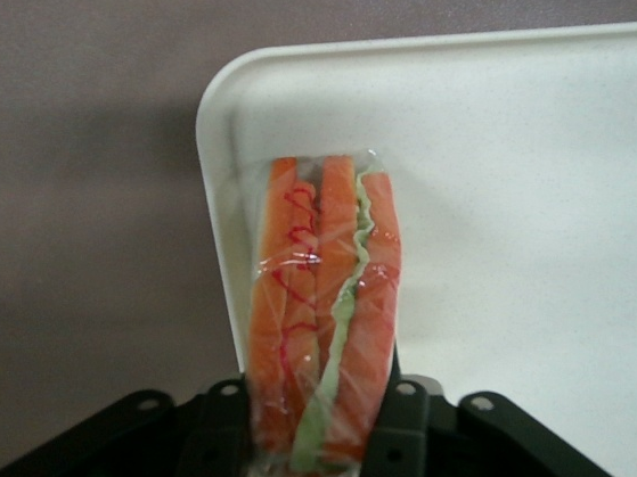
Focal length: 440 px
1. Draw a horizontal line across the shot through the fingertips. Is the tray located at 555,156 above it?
yes
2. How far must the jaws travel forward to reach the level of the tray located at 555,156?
3.8 centimetres
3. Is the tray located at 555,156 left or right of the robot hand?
right
